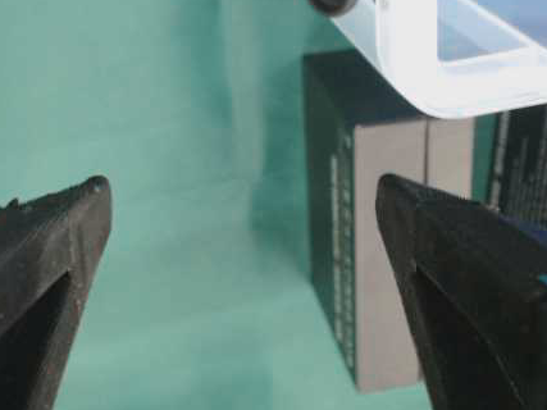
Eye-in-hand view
**Question:** What is the direct line distance between the surface at (x=400, y=326) and the surface at (x=351, y=322) in metres? Leave out the unit.
**Answer:** 0.023

**Question:** which one is more distant the surface at (x=400, y=326) or the surface at (x=205, y=255)
**Answer:** surface at (x=205, y=255)

**Question:** Which is nearer to the camera, would you say: the surface at (x=413, y=356) or the surface at (x=69, y=237)?
**Answer:** surface at (x=69, y=237)

**Question:** How far into the scene is the surface at (x=131, y=342), counting from the camera in metres? Leave out the unit.
**Answer:** 0.461

**Question:** how far is the surface at (x=413, y=356) from the surface at (x=205, y=255) in real life
(Unit: metres) Leave out the unit.
**Answer:** 0.123

**Question:** what is distance of the surface at (x=351, y=322) to the camera
(Unit: metres) Leave out the unit.
**Answer:** 0.389

**Question:** What is the Euclidean distance between the surface at (x=69, y=237) and the surface at (x=138, y=45) in metres? Leave out the unit.
**Answer:** 0.256

